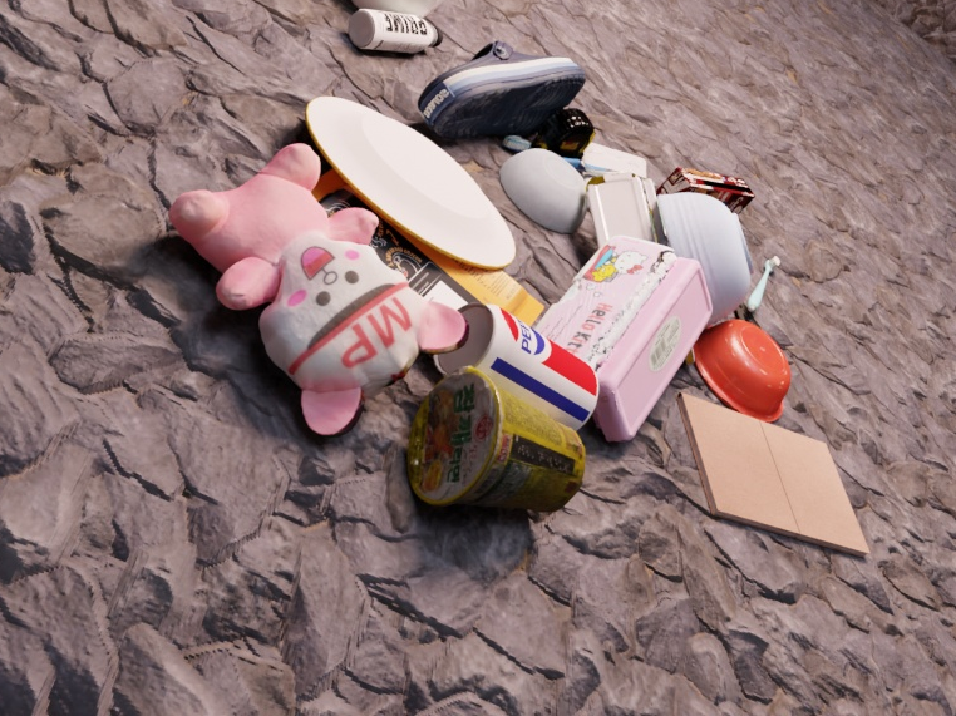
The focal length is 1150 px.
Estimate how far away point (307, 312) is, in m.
0.801
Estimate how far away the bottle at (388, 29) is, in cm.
124.2
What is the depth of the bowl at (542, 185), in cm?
122.7
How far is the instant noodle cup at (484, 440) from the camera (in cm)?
85.2
